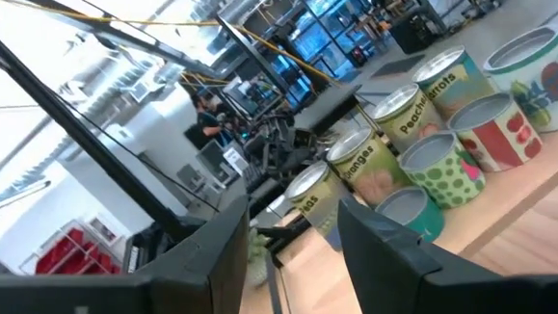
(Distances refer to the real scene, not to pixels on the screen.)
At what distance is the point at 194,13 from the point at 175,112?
1553mm

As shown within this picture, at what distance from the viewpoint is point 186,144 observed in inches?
206.73

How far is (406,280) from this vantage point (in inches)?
2.63

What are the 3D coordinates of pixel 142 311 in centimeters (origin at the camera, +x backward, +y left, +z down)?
(-3.6, 1.6, 1.8)

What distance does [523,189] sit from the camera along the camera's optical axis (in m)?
0.281

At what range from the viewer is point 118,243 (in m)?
5.256

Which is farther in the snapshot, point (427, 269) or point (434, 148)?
point (434, 148)

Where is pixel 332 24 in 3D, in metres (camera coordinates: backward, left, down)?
(-5.055, -0.863, -2.134)

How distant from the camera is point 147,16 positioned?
3.965 meters

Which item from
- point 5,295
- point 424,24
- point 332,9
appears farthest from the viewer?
point 332,9

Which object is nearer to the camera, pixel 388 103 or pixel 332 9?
pixel 388 103

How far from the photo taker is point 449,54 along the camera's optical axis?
39.3 cm

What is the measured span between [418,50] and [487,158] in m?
4.915

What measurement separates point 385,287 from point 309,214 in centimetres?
31.2

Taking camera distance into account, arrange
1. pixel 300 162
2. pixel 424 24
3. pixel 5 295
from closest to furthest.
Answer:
pixel 5 295 < pixel 300 162 < pixel 424 24

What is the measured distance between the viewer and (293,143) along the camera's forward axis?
2.281 feet

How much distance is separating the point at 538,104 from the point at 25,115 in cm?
499.0

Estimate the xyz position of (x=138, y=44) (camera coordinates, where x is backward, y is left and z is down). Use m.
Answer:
(-3.169, 1.459, -1.162)

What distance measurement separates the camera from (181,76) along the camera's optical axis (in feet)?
16.242

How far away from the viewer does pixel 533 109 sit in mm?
307

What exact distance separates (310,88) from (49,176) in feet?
16.191

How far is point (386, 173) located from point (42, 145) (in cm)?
540.0

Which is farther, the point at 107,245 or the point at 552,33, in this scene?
the point at 107,245
